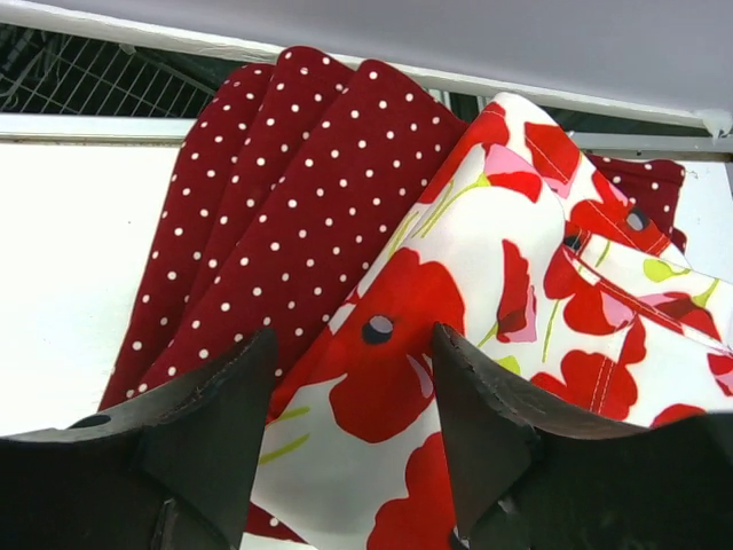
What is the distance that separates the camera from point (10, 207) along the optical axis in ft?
0.596

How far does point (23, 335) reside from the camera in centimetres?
17.4

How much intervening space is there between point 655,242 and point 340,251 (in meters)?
0.139

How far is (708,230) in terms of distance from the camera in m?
0.279

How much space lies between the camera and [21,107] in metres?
0.200

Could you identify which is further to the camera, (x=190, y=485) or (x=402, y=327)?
(x=402, y=327)

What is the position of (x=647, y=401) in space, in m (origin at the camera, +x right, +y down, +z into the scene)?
(0.113, 0.050, 0.182)

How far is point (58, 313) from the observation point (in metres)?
0.179

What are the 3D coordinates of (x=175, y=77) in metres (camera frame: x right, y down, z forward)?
(-0.096, -0.100, 0.224)

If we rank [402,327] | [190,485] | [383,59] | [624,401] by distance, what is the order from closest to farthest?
1. [190,485]
2. [402,327]
3. [624,401]
4. [383,59]

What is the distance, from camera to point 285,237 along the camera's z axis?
0.562ft

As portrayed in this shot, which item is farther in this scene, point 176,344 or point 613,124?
point 613,124

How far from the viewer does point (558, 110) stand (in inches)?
10.92

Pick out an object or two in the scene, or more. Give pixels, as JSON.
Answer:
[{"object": "dark wire grid", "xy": [81, 81]}]

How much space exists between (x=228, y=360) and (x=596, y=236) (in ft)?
0.514

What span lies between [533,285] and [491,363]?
0.219 ft

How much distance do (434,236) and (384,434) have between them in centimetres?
6.5

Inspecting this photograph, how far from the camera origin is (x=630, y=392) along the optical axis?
0.595ft
